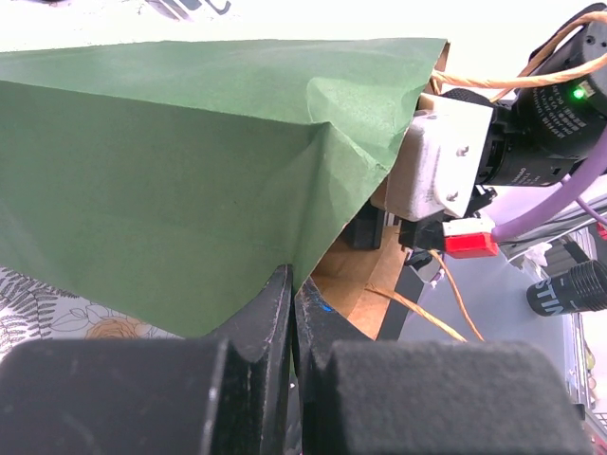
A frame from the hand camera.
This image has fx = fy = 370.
How far is the spot at pixel column 413, row 161 from me, looking through this camera (centimetres)? Leave out the unit.
15.0
How far is the spot at pixel column 154, row 291 from me, looking through this camera (centimetres)? Leave out the unit.
17.7
How far is the spot at pixel column 324, row 342 from me, looking through this camera (centimetres)? Leave out the unit.
7.6
